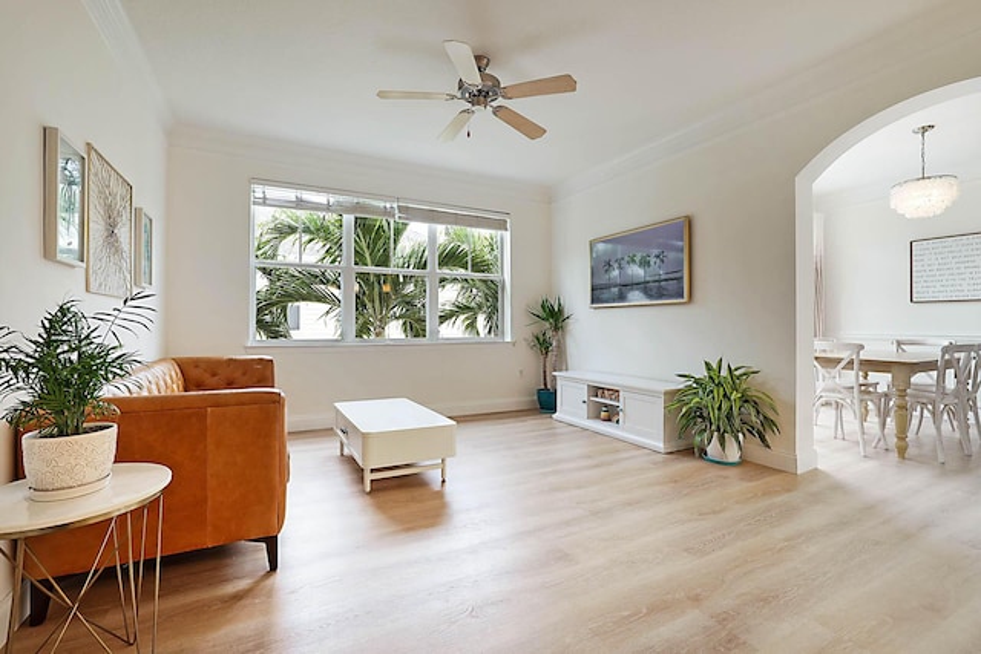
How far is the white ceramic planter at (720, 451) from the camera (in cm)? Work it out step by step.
Edge pixels: (705, 450), (742, 450)
Physical span ≈ 27.7 cm
Apparent span = 742 - 705 = 37 px
Focal length ≈ 470 px
Depth = focal length · physical span / apparent span = 470 · 27.7 / 37 = 351.9 cm
